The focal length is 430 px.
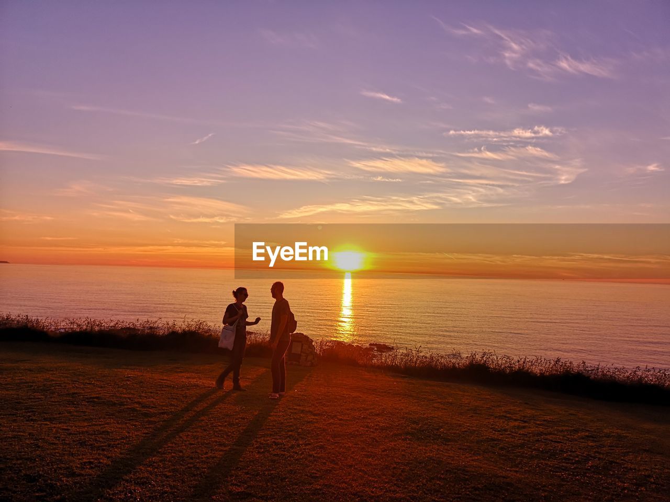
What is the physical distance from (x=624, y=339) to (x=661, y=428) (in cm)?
5044

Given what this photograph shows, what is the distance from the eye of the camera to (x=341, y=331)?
51469mm

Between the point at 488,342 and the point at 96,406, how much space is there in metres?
44.1

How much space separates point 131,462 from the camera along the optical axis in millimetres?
6445

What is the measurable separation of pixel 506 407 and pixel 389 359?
10691 millimetres

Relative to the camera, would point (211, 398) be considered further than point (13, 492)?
Yes

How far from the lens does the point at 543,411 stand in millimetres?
11156

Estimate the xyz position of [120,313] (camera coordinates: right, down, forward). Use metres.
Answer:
(-31.30, 9.11, 61.97)

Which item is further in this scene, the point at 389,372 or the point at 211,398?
the point at 389,372

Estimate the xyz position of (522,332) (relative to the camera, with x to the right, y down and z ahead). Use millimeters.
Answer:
(24893, 10797, 56438)

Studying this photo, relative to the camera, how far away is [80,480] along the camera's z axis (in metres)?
5.87

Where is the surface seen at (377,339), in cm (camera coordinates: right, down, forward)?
(475, 983, 4741)

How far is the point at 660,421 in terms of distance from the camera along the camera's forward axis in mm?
11867

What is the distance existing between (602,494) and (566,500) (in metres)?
0.77

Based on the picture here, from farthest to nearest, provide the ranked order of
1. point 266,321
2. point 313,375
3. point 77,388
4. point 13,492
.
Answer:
point 266,321 → point 313,375 → point 77,388 → point 13,492

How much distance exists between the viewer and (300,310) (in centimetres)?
7606

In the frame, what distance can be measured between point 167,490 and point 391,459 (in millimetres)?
3497

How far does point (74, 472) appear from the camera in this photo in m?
6.08

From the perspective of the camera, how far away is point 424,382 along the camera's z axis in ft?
46.0

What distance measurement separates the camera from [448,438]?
8305 mm

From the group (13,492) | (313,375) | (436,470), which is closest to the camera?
(13,492)

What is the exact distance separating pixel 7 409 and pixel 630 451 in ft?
41.1

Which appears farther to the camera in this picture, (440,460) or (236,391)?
(236,391)
